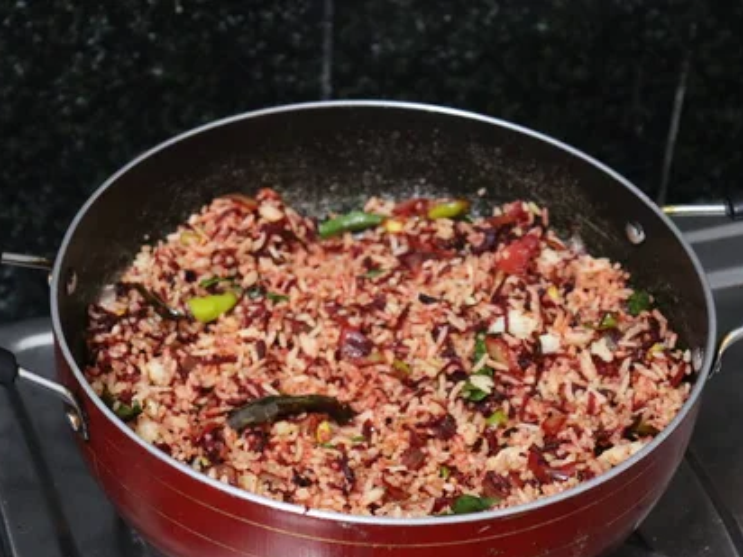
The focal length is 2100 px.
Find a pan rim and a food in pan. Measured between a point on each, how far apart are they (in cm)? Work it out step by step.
Pan rim: pixel (343, 516), depth: about 70.9 cm
Food in pan: pixel (383, 352), depth: about 83.5 cm
Difference across the image: about 5.9 cm
Depth difference = 83.5 - 70.9 = 12.6 cm
Straight-line distance = sqrt(difference across the image^2 + depth difference^2) = sqrt(5.9^2 + 12.6^2) = 13.9 cm
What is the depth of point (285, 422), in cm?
80.0
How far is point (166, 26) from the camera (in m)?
0.908
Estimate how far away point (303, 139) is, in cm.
89.5
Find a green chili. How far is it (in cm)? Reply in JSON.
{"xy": [348, 224], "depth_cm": 89.9}
